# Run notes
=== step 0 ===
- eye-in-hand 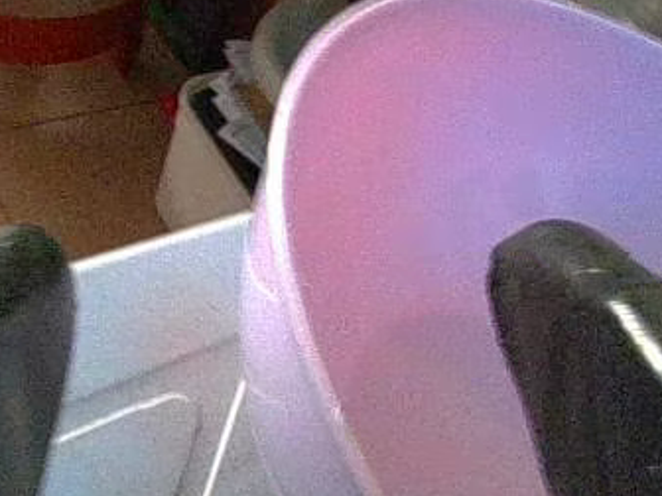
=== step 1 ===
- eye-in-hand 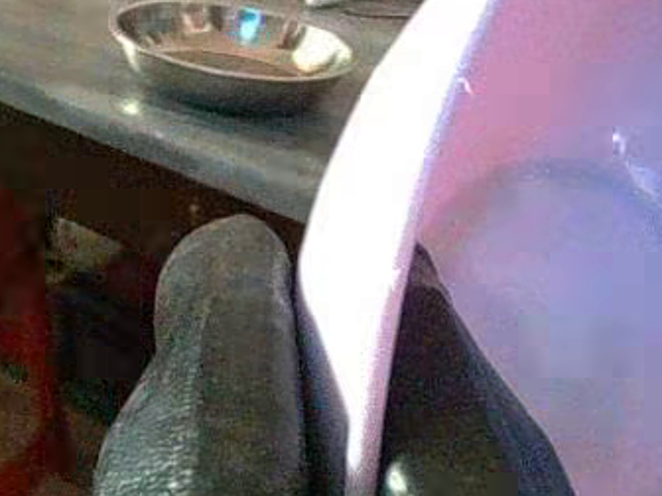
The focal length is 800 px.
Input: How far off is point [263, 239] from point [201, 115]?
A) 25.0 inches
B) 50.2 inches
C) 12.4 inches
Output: C) 12.4 inches
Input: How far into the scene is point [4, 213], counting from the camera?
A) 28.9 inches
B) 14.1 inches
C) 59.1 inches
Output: A) 28.9 inches
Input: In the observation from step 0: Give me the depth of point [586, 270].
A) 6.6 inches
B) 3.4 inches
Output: B) 3.4 inches
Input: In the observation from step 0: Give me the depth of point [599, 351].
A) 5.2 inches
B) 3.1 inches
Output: B) 3.1 inches
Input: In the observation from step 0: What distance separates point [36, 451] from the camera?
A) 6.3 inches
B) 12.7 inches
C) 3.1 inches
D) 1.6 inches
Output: C) 3.1 inches
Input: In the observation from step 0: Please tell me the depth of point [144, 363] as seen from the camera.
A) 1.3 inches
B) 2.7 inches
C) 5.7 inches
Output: C) 5.7 inches
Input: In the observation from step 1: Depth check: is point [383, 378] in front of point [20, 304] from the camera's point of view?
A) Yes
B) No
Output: A) Yes
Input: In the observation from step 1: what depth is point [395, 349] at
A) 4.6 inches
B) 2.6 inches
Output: B) 2.6 inches
